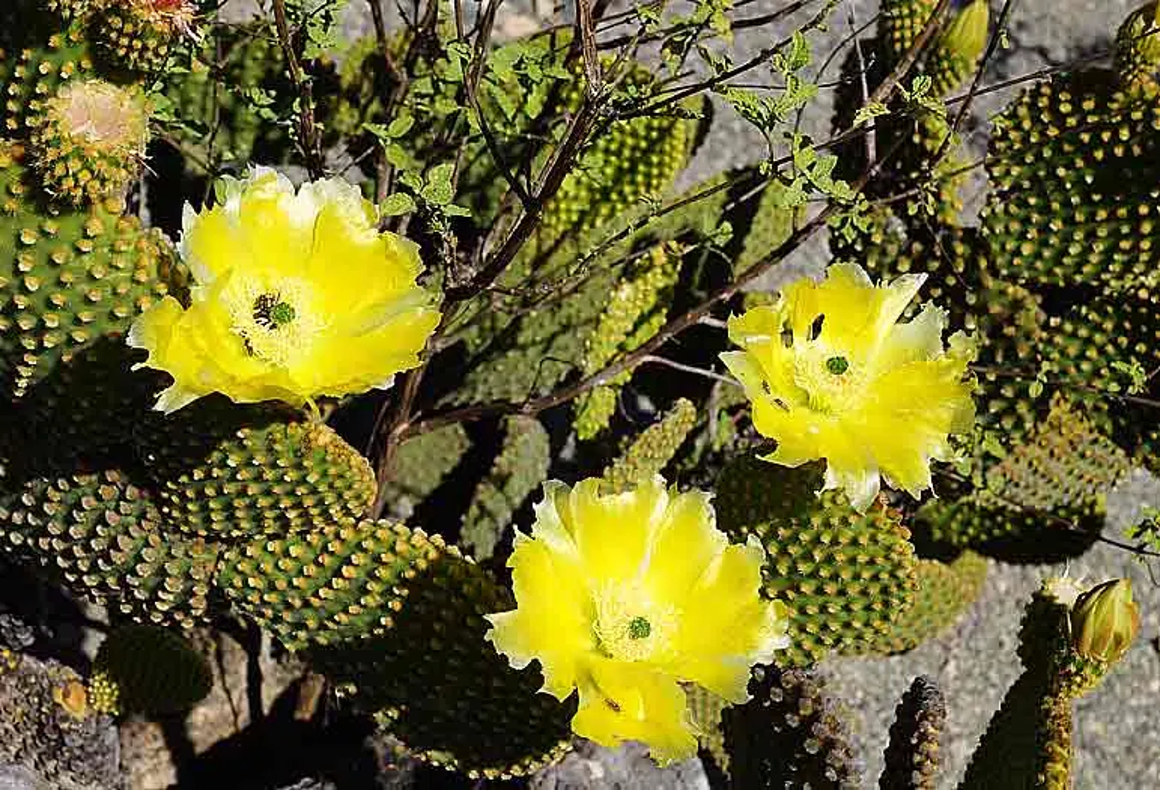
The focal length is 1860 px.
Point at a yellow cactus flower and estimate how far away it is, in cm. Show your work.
Position in the image: (289, 298)
Endpoints: (130, 331), (422, 268)
Apparent size = sqrt((422 - 130)^2 + (331 - 268)^2) = 299 px
Physical size ≈ 6.3 cm
Distance = focal length * physical size / apparent size = 1860 * 6.3 / 299 = 39.2 cm
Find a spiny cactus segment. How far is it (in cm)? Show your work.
Position in the image: (402, 640)
Endpoints: (252, 540), (558, 754)
Apparent size = sqrt((558 - 252)^2 + (754 - 540)^2) = 373 px
Physical size ≈ 9.1 cm
Distance = focal length * physical size / apparent size = 1860 * 9.1 / 373 = 45.4 cm
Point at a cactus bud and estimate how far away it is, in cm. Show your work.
Position in the image: (1105, 620)
Endpoints: (1090, 658), (1121, 580)
Apparent size = sqrt((1121 - 1090)^2 + (658 - 580)^2) = 84 px
Physical size ≈ 2.1 cm
Distance = focal length * physical size / apparent size = 1860 * 2.1 / 84 = 46.5 cm
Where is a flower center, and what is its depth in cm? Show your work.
Position in the image: (274, 319)
Endpoints: (226, 291), (313, 342)
Apparent size = sqrt((313 - 226)^2 + (342 - 291)^2) = 101 px
Physical size ≈ 2.2 cm
Distance = focal length * physical size / apparent size = 1860 * 2.2 / 101 = 40.5 cm
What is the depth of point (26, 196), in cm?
39.9
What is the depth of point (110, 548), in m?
0.450
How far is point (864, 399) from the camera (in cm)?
43.4
